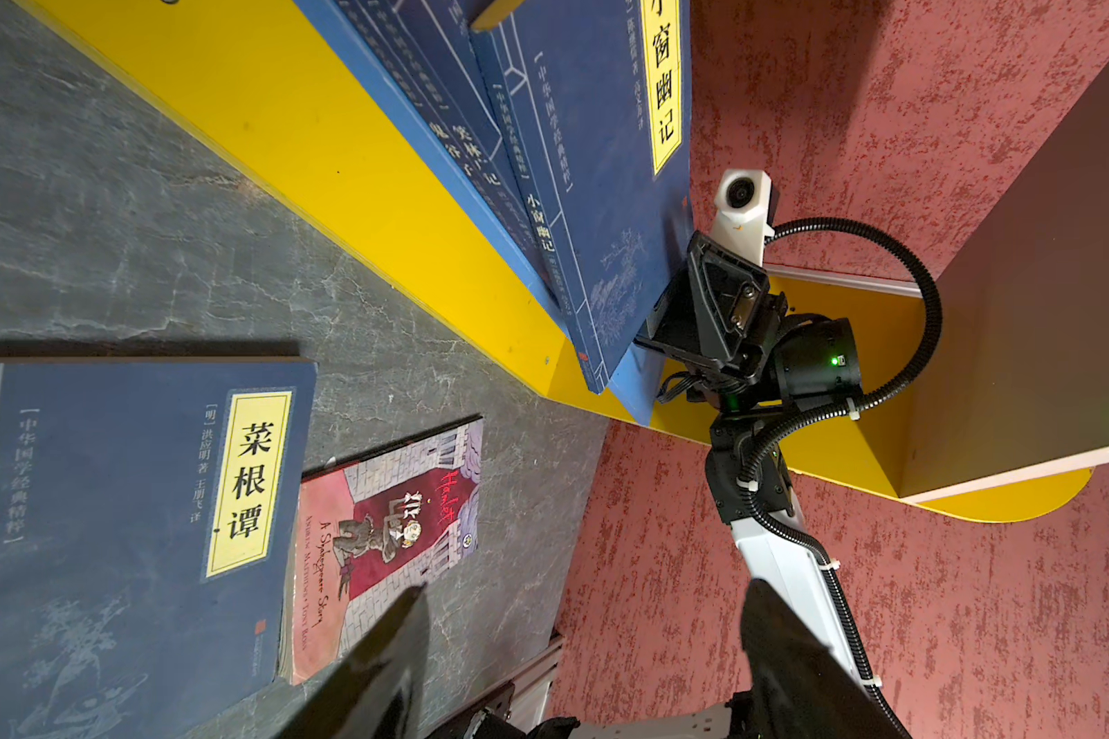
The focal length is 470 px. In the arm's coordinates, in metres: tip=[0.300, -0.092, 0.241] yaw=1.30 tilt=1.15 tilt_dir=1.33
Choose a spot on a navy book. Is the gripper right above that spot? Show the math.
Navy book: pixel (124, 470)
Where the gripper would land: (35, 381)
Error right in the picture ~ 0.011 m
Error up in the picture ~ -0.047 m
Picture right, in the arm's axes = (cos(yaw), sin(yaw)) = (cos(1.30), sin(1.30)) = (0.267, 0.964)
Picture up, in the arm's axes = (-sin(yaw), cos(yaw)) = (-0.964, 0.267)
Move = error right * picture right + error up * picture up = 0.011 * (0.267, 0.964) + (-0.047) * (-0.964, 0.267) = (0.048, -0.002) m
New position = tip + move = (0.300, -0.092) + (0.048, -0.002) = (0.348, -0.094) m
Distance to move = sqrt(0.048**2 + (-0.002)**2) = 0.048 m
Lined up (within 0.02 m)? 0.048 >= 0.02, so no
